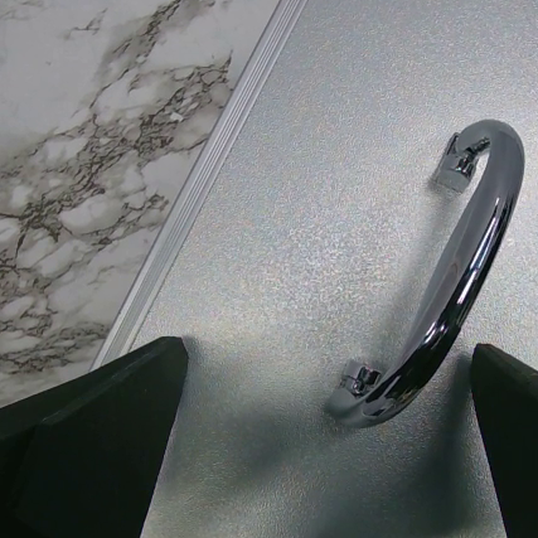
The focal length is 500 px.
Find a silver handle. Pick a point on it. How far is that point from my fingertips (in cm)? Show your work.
Where the fingertips would meet: at (322, 356), depth: about 14.9 cm
Silver handle: at (369, 396), depth: about 12.1 cm
Forward = object depth - fingertip depth = 12.1 - 14.9 = -2.8 cm
Right of the fingertips: about 1.3 cm
Down from the fingertips: about 0.6 cm
Total distance = sqrt(forward^2 + right^2 + down^2) = sqrt((-2.8)^2 + 1.3^2 + 0.6^2) = 3.1 cm
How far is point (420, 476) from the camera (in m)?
0.150
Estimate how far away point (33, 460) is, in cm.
7.9
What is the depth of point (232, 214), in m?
0.157
